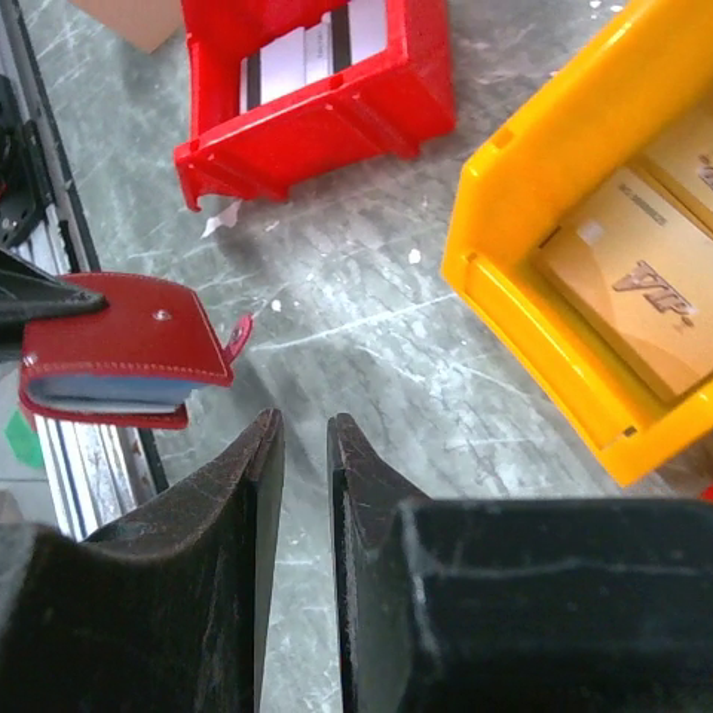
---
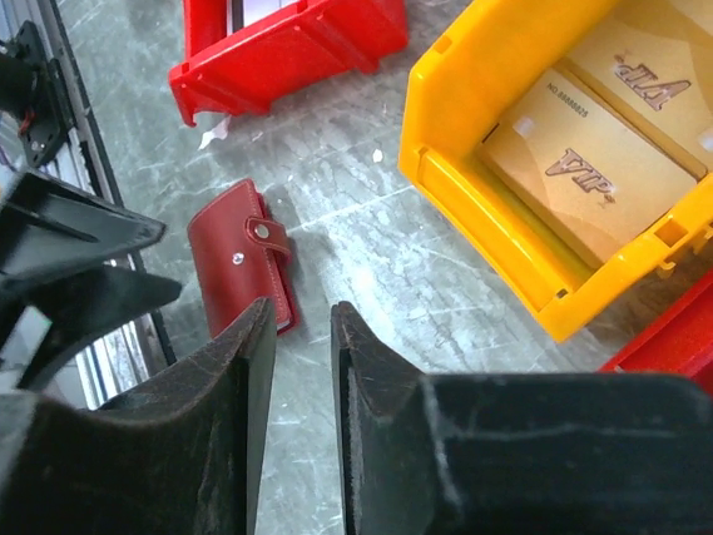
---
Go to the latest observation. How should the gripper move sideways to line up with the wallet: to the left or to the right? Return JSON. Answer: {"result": "left"}
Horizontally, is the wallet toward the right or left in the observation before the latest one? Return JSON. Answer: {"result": "left"}
